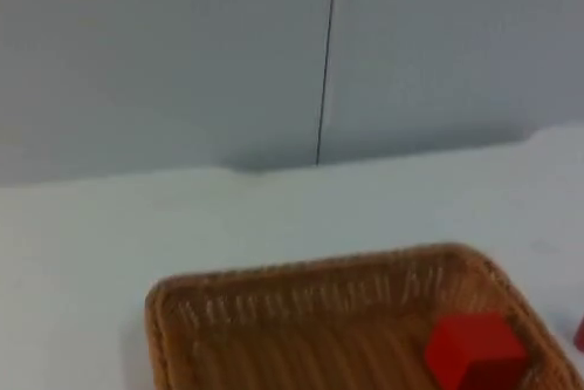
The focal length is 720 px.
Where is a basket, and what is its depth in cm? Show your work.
Pixel: (176, 344)
Edges: (156, 387), (553, 338)
Size in pixels = √((553 − 156)² + (387 − 338)²) = 400 px
Physical size ≈ 30.3 cm
Depth = focal length × physical size ÷ size in pixels = 720 × 30.3 ÷ 400 = 54.5 cm
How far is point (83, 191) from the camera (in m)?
0.841
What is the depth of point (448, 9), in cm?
79.3
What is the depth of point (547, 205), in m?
0.817
